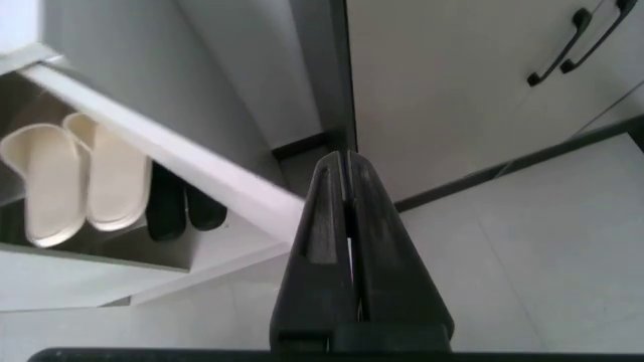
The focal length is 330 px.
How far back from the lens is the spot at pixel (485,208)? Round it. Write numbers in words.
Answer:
Ninety-one centimetres
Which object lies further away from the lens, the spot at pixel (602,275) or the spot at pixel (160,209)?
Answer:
The spot at pixel (602,275)
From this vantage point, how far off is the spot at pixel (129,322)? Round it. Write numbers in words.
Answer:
Ninety-four centimetres
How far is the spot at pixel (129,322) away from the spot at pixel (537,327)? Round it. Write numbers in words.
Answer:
One hundred ten centimetres
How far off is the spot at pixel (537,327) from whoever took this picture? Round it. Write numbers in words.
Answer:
Eighty-two centimetres
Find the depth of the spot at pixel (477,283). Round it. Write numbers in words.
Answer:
Eighty-five centimetres
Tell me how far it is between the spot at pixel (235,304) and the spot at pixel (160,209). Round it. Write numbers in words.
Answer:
Forty-two centimetres
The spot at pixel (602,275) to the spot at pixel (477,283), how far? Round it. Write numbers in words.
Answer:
Thirty-one centimetres
